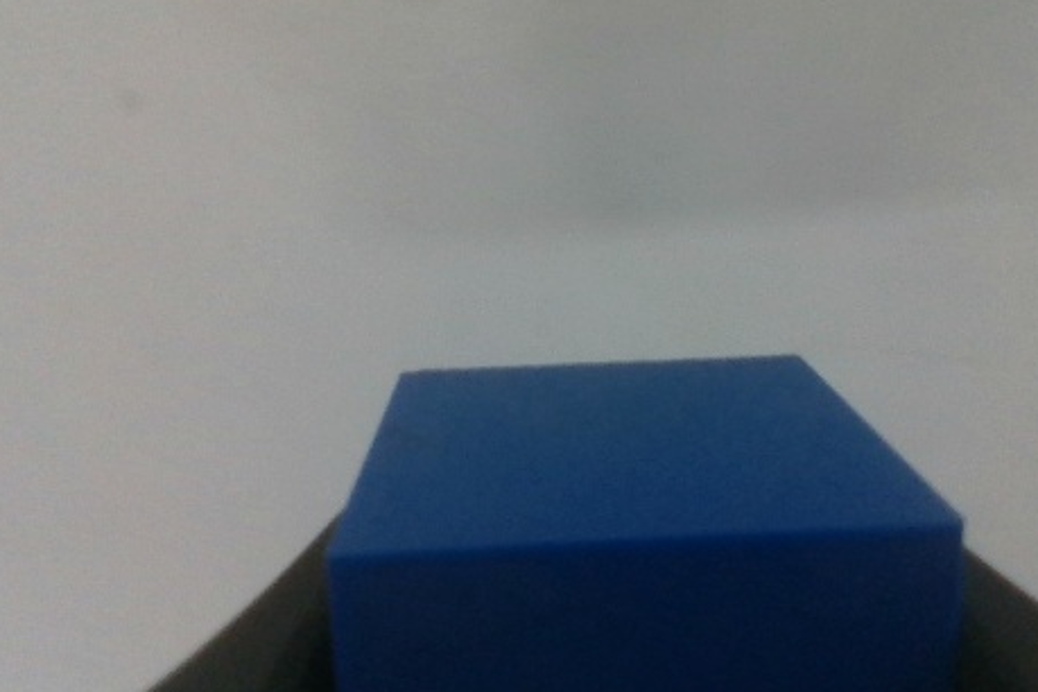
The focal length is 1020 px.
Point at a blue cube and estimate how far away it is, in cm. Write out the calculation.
Location: (647, 548)
Edge pixels: (331, 543), (959, 543)
Size in the image = 959 − 331 = 628 px
Actual size ≈ 5.9 cm
Depth = focal length × actual size ÷ size in the image = 1020 × 5.9 ÷ 628 = 9.6 cm
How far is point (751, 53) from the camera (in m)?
0.208
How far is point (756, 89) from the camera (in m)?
0.209
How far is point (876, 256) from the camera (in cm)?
21.6
